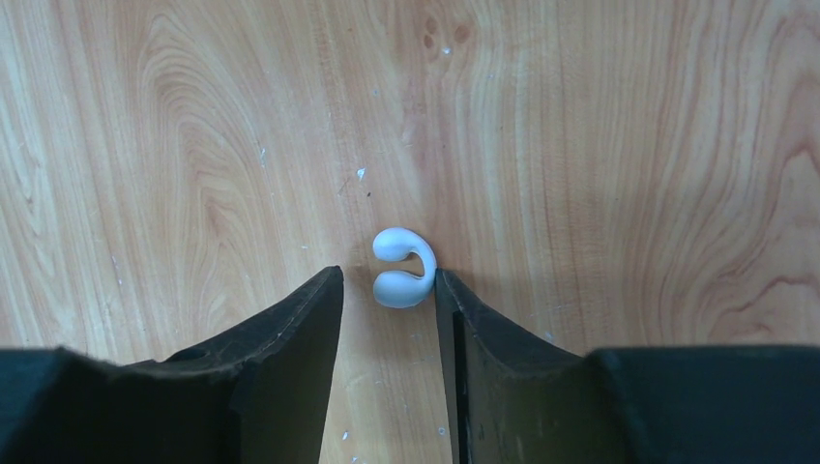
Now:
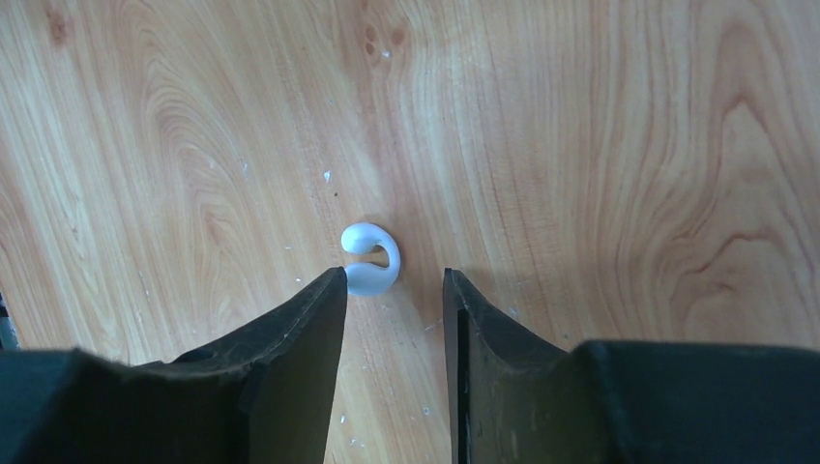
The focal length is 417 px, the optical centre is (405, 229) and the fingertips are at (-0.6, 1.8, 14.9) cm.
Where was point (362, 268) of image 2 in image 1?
[395, 277]
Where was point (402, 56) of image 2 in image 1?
[464, 56]
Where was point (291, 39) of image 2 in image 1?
[337, 17]
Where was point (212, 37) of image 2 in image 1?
[239, 0]
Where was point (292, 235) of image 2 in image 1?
[311, 233]
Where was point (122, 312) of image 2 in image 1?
[84, 302]
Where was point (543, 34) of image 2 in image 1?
[619, 55]
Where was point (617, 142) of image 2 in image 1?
[678, 175]
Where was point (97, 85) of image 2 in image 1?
[80, 33]
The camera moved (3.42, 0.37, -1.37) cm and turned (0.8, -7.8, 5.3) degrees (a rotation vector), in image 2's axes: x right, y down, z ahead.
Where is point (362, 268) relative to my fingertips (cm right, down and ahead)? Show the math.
Match in image 1: (395, 277)
Lens distortion: small
With the camera's turn undone = (395, 277) rotated by (-0.8, 7.8, -5.3) degrees = (457, 281)
Shift in x = 457 - 362 = 95 px
Pixels from centre = 457 - 405 = 52 px
Depth = (focal length · move right - pixels from centre · move ahead) / shift = (417 · 3.42 - 52 · (-1.37)) / 95 = (1426.14 - (-71.24)) / 95 = 1497.38 / 95 = 15.8 cm
Right of the camera = (x - centre x) · depth / focal length = (362 - 405) · 15.8 / 417 = -1.6 cm
Down from the camera = (y - centre y) · depth / focal length = (268 - 229) · 15.8 / 417 = 1.5 cm
Offset = (right, down, depth) - fingertips = (-1.6, 1.5, 15.8) - (-0.6, 1.8, 14.9) = (-1.0, -0.3, 0.9) cm
Would the fingertips close on that exact spot? maybe
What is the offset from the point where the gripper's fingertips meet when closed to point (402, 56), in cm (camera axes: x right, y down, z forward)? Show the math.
Match in image 1: (464, 56)
Lens distortion: small
With the camera's turn undone = (464, 56) rotated by (-0.8, 7.8, -5.3) degrees = (506, 51)
Shift in x = 506 - 402 = 104 px
Pixels from centre = 506 - 405 = 101 px
Depth = (focal length · move right - pixels from centre · move ahead) / shift = (417 · 3.42 - 101 · (-1.37)) / 104 = (1426.14 - (-138.37)) / 104 = 1564.51 / 104 = 15.0 cm
Right of the camera = (x - centre x) · depth / focal length = (402 - 405) · 15.0 / 417 = -0.1 cm
Down from the camera = (y - centre y) · depth / focal length = (56 - 229) · 15.0 / 417 = -6.2 cm
Offset = (right, down, depth) - fingertips = (-0.1, -6.2, 15.0) - (-0.6, 1.8, 14.9) = (0.5, -8.0, 0.1) cm
Would the fingertips close on that exact spot? no
